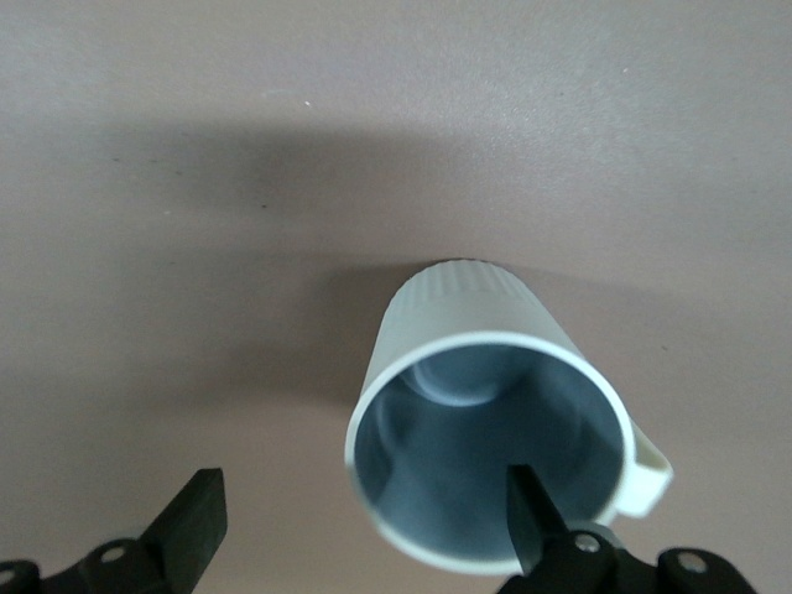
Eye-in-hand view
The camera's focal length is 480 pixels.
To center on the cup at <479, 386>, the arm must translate right.
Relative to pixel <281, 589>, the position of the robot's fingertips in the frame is higher.
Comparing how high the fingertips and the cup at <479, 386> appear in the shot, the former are lower.
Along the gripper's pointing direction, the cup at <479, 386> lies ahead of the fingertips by 0.07 m.
